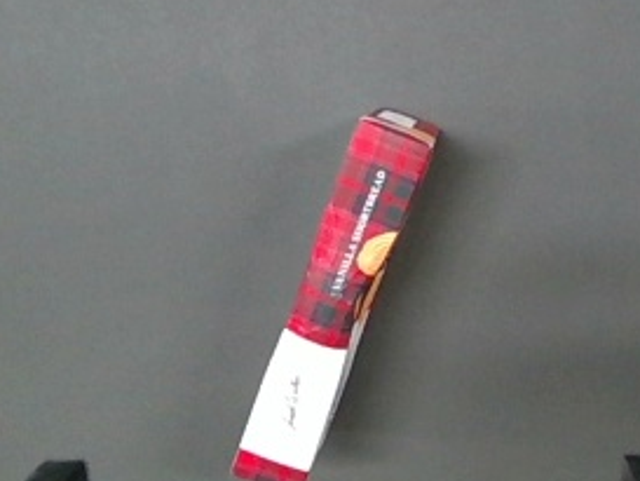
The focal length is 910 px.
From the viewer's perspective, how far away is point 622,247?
0.543 meters

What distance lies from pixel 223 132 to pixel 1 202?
150 millimetres

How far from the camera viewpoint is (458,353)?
0.571 m

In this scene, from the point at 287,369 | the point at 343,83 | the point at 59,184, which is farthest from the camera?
the point at 59,184

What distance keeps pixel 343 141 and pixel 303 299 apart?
0.113 m

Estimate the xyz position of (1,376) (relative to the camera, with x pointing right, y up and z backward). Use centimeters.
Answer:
(-20.3, -8.6, -61.8)

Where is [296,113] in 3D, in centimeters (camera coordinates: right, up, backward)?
(-1.3, 7.8, -55.7)

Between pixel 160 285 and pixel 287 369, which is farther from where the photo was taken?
pixel 160 285

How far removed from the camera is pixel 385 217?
18.90 inches

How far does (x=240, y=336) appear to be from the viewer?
59.1cm

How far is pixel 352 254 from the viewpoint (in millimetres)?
484

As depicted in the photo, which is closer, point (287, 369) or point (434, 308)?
point (287, 369)

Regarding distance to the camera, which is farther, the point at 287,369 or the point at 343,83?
the point at 343,83

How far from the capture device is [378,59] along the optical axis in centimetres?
54.3

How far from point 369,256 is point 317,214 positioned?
90 mm

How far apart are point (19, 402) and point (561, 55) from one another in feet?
1.343

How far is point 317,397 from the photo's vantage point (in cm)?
50.5

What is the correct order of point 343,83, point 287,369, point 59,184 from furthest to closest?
point 59,184 > point 343,83 > point 287,369

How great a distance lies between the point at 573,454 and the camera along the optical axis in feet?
1.887

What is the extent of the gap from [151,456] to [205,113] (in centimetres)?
22.6

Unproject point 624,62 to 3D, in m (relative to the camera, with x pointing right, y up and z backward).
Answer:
(0.182, 0.106, -0.522)

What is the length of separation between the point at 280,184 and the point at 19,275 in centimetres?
17.8

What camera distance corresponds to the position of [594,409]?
1.859 ft
